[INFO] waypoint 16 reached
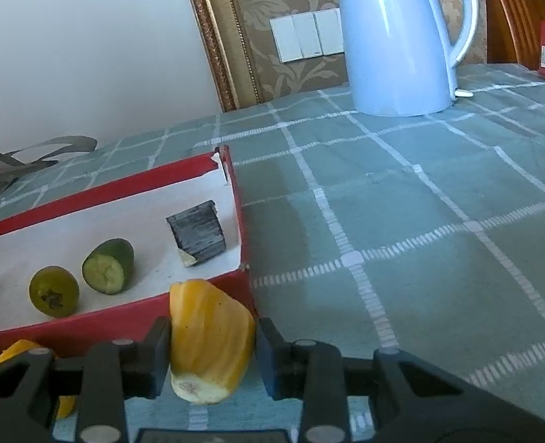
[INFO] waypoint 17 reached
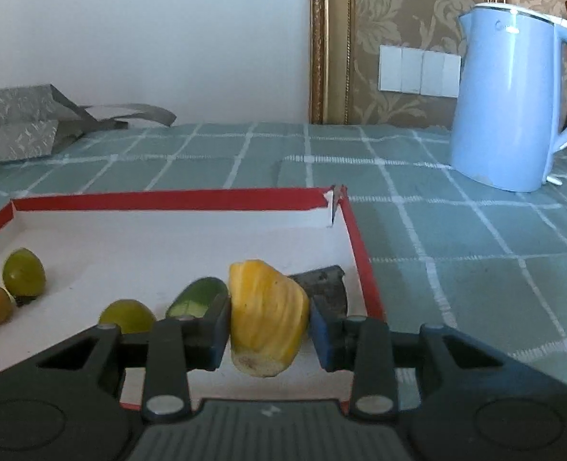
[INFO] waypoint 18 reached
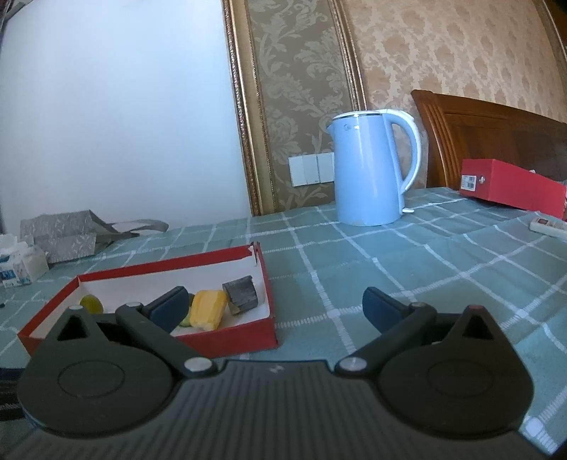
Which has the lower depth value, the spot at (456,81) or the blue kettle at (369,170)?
blue kettle at (369,170)
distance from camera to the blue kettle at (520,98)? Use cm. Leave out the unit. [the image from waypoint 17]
34
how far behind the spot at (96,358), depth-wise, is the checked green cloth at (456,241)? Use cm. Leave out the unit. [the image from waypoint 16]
14
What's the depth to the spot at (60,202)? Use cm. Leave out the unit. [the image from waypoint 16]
34
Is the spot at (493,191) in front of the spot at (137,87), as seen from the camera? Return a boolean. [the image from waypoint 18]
True
